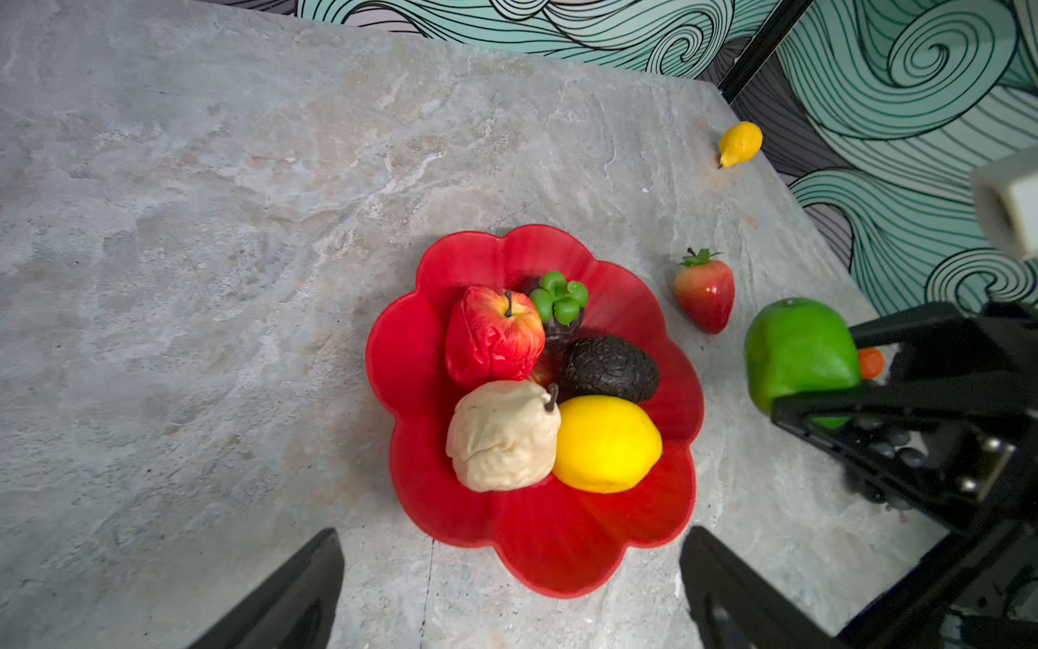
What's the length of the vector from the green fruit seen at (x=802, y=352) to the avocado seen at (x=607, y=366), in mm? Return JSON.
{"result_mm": 121}
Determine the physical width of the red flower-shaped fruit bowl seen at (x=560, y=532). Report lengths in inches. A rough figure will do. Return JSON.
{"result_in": 10}
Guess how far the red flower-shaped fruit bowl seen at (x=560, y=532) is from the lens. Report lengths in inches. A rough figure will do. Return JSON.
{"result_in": 10}
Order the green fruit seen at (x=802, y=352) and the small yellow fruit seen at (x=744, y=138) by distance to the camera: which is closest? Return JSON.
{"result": "green fruit"}
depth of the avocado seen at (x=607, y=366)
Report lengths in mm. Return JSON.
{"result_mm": 275}
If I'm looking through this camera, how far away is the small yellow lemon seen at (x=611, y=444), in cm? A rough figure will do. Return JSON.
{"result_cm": 24}
